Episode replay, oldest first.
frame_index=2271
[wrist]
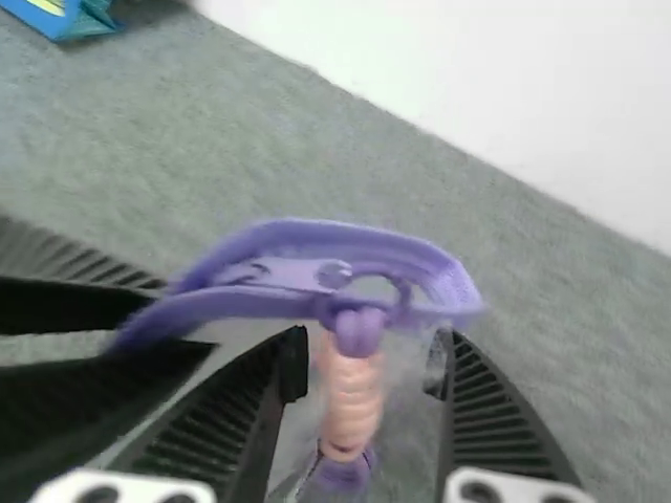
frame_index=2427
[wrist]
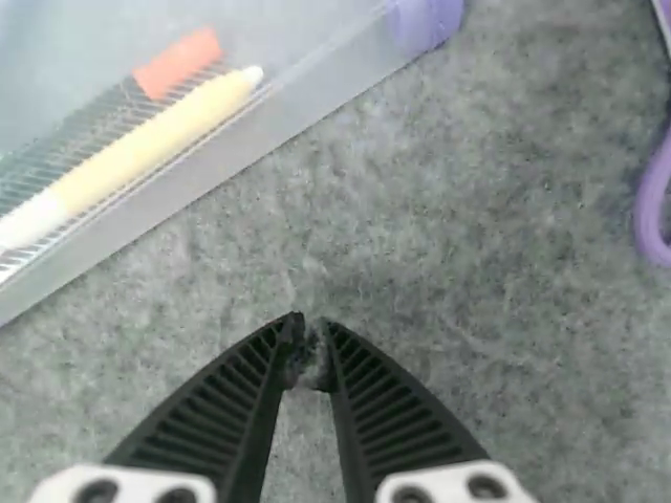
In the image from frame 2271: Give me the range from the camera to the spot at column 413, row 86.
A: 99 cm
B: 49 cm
B
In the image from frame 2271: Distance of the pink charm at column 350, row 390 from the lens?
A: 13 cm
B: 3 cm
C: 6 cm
A
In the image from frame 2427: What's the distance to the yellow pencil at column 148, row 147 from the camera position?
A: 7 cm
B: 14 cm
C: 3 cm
B
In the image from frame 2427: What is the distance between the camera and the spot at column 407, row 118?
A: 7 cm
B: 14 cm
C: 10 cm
B
